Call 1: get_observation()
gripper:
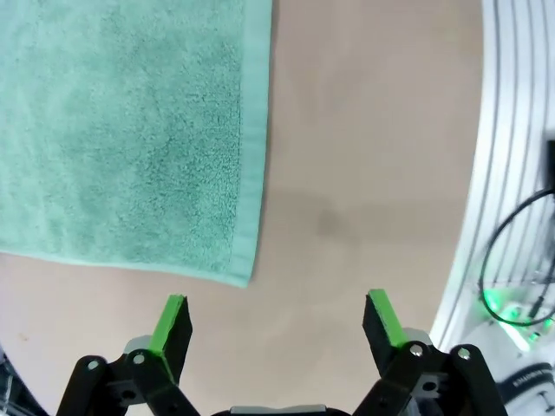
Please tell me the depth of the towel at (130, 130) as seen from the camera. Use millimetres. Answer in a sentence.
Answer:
Along the camera's viewing axis, the towel at (130, 130) is 200 mm out.
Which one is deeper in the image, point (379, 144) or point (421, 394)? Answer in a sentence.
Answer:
Of point (421, 394) and point (379, 144), the one with the larger depth is point (379, 144).
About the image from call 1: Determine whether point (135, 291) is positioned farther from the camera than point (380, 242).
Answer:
Yep.
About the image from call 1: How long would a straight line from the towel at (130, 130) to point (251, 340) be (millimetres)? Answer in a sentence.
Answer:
The distance of the towel at (130, 130) from point (251, 340) is about 196 mm.
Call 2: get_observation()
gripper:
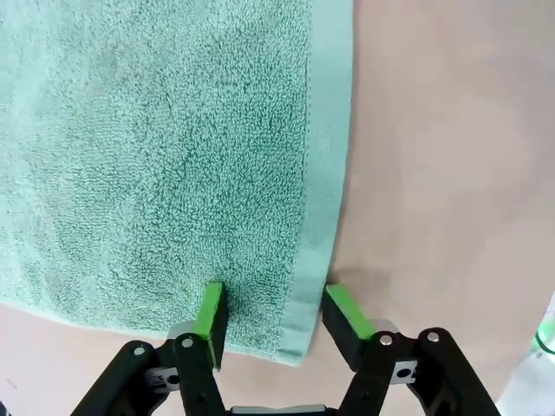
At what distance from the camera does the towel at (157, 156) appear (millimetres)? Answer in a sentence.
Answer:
The distance from the camera to the towel at (157, 156) is 131 mm.
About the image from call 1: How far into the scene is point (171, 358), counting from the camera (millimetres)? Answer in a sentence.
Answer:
The range from the camera to point (171, 358) is 100 mm.
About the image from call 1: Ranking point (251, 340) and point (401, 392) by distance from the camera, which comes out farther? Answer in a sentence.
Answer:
Of point (251, 340) and point (401, 392), the one sitting further away is point (251, 340).
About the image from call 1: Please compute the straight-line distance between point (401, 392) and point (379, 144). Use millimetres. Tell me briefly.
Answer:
Straight-line distance, point (401, 392) to point (379, 144): 156 mm.
